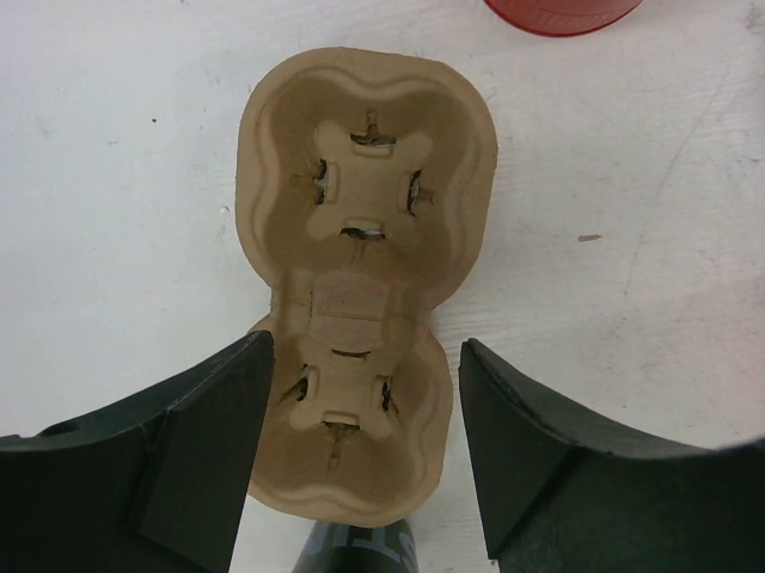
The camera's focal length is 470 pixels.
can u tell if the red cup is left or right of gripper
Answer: To bring the tool in line with the red cup, nudge it right.
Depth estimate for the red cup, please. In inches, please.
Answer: From the lens, the red cup is about 8.8 inches away.
